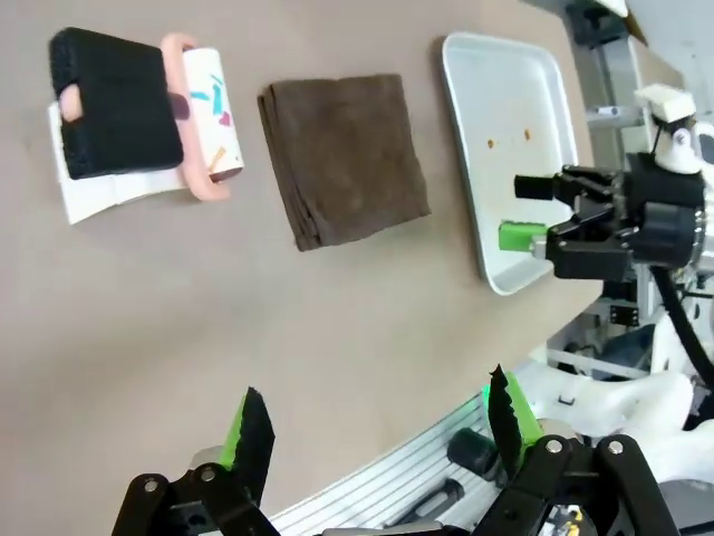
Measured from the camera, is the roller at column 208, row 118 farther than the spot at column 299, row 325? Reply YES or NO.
NO.
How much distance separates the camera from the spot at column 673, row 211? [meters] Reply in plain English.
The camera's distance to the spot at column 673, row 211 comes out to 0.219 meters.
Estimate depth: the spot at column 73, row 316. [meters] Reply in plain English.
The spot at column 73, row 316 lies at roughly 0.270 meters from the camera.
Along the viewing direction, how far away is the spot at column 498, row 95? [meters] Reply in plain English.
In this image, the depth of the spot at column 498, row 95 is roughly 0.530 meters.
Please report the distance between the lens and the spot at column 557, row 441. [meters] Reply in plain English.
The spot at column 557, row 441 has a depth from the camera of 0.095 meters.
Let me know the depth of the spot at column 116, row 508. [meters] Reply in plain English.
The distance between the lens and the spot at column 116, row 508 is 0.296 meters.
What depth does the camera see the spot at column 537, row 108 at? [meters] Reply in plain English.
Looking through the camera, the spot at column 537, row 108 is about 0.592 meters away.
